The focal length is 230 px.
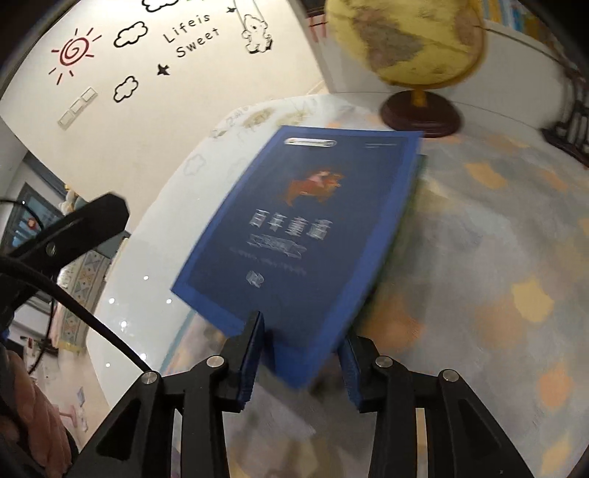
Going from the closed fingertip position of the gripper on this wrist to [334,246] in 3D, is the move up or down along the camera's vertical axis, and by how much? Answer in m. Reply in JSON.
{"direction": "up", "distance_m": 0.046}

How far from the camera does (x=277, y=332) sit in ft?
0.44

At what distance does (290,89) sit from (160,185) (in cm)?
147.9

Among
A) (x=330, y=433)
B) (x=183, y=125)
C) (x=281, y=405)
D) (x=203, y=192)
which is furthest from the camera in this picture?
(x=183, y=125)

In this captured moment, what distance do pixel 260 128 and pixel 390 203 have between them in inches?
15.01

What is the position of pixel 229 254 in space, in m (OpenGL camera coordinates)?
(-0.054, 0.005, -0.176)

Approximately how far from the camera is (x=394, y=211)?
139mm

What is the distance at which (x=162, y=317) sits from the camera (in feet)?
0.86

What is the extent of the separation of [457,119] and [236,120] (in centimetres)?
49.7

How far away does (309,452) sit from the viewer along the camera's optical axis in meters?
0.13

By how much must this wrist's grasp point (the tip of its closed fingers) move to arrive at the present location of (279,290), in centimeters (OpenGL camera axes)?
(-1.3, 1.7, -1.7)

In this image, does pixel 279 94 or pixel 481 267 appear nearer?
pixel 481 267

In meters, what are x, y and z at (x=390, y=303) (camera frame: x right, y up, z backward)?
(0.074, -0.034, -0.167)

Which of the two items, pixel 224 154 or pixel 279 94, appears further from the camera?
pixel 279 94

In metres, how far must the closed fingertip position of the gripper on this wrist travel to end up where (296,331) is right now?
0.005

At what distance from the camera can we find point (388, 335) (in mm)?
157

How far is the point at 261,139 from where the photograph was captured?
38.2cm

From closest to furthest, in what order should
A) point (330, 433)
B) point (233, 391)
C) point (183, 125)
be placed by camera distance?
point (233, 391)
point (330, 433)
point (183, 125)

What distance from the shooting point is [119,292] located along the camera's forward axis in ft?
1.14

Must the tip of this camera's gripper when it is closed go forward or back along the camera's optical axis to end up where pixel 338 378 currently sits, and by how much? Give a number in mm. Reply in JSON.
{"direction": "forward", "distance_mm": 27}

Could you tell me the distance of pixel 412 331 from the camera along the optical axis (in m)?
0.15

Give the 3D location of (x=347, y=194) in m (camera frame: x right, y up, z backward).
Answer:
(0.037, 0.049, -0.160)

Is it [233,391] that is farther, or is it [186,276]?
[186,276]

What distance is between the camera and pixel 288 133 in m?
0.23

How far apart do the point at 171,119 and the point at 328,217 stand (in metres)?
1.41

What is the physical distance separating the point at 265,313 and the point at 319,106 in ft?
1.37

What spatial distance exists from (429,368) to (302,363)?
98 millimetres
